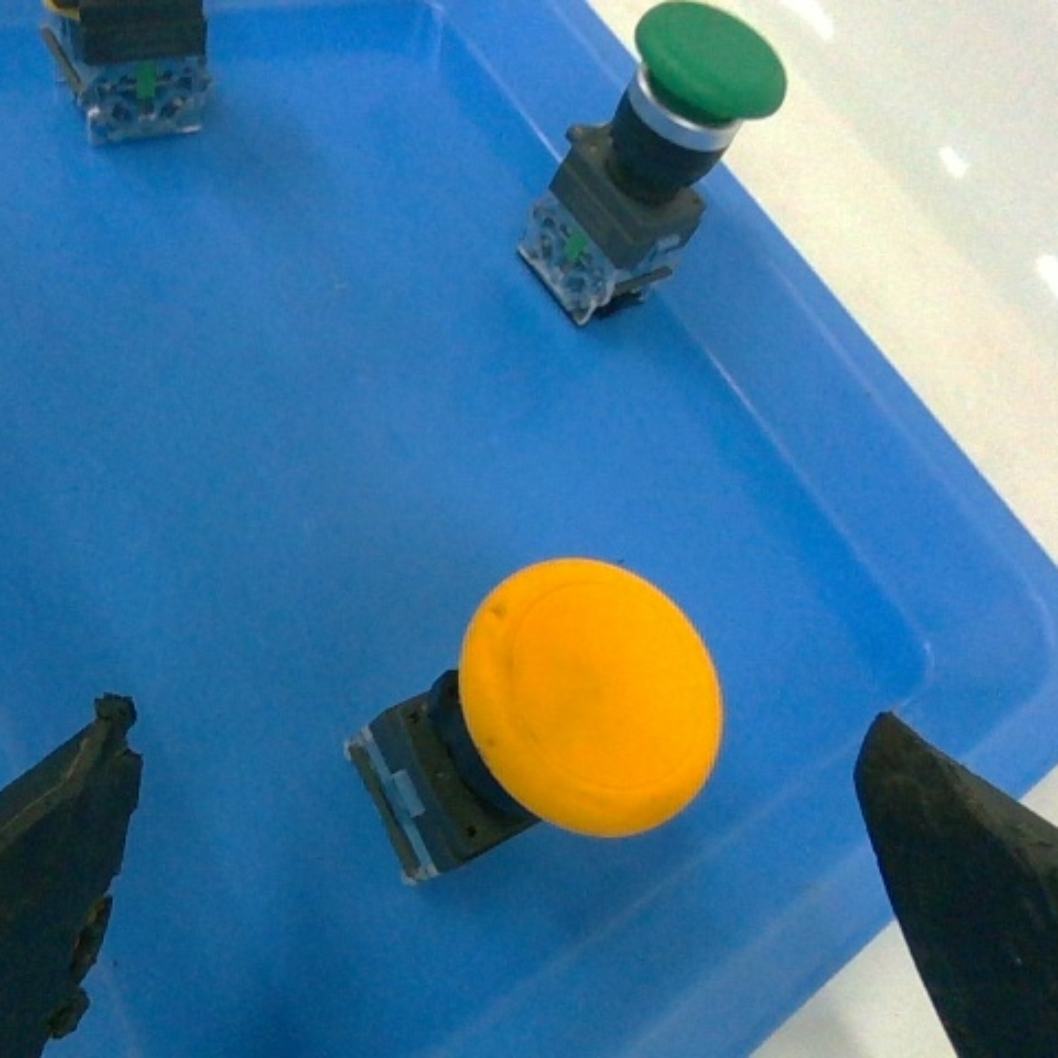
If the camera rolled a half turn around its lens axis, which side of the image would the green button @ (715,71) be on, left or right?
left
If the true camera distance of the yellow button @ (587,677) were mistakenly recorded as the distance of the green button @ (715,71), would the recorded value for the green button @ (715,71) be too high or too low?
too low
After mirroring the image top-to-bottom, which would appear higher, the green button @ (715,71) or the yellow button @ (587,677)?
the yellow button
